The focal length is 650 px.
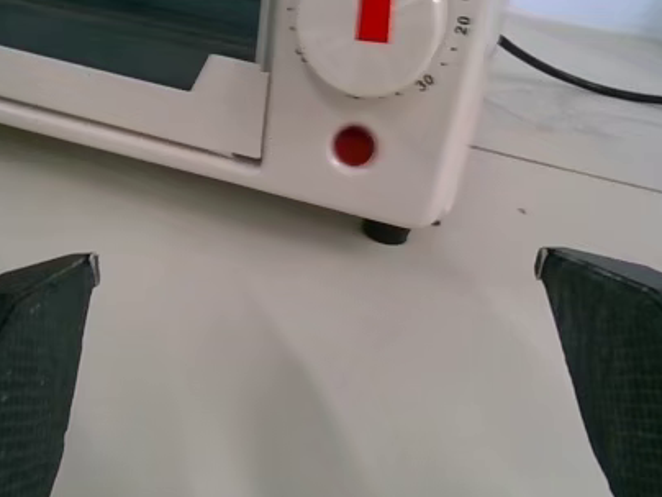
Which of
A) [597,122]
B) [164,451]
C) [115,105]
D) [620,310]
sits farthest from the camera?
[597,122]

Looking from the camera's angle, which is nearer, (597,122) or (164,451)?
(164,451)

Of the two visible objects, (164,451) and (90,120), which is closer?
(164,451)

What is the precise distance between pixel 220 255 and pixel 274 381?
2.50 inches

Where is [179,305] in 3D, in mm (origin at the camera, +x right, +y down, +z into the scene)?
(-47, 18, 200)

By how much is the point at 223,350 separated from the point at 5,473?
11.7cm

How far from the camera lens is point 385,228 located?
0.235 meters

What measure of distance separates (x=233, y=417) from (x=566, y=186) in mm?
194

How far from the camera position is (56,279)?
0.083m

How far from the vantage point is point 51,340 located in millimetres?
81

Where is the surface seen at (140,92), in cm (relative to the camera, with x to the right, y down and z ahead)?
(-6.3, -5.2, 21.0)

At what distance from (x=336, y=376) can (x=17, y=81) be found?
148 mm

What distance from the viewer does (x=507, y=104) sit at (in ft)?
1.205

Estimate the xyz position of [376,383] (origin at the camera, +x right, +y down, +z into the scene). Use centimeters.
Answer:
(1.2, 3.7, 17.9)

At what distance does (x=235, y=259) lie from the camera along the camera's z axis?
0.733ft

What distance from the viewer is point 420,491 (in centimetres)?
14.8

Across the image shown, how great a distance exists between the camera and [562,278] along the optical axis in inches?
3.87

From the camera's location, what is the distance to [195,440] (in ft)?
0.509

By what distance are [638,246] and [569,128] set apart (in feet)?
0.365

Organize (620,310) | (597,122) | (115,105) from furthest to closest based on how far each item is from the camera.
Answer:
(597,122)
(115,105)
(620,310)

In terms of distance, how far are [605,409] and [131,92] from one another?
17.7 centimetres

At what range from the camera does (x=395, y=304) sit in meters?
0.215
